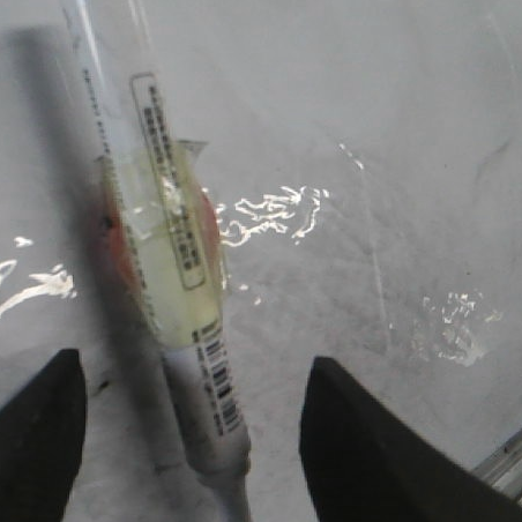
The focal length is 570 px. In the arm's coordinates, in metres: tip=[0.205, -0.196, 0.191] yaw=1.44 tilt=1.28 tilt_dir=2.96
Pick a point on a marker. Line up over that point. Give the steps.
Marker: at (161, 246)
Where the gripper would land: (193, 395)
Offset right in the image ≈ -0.013 m
Offset up in the image ≈ 0.012 m
Image right, in the arm's axes = (cos(yaw), sin(yaw)) = (cos(1.44), sin(1.44)) = (0.130, 0.991)
Image up, in the arm's axes = (-sin(yaw), cos(yaw)) = (-0.991, 0.130)
Move = offset right × image right + offset up × image up = -0.013 × (0.130, 0.991) + 0.012 × (-0.991, 0.130) = (-0.014, -0.011) m
New position = tip + move = (0.205, -0.196) + (-0.014, -0.011) = (0.191, -0.207) m
Length of the move = √((-0.014)² + (-0.011)²) = 0.018 m
Lined up before moving (within 0.02 m)? 0.018 < 0.02, so yes
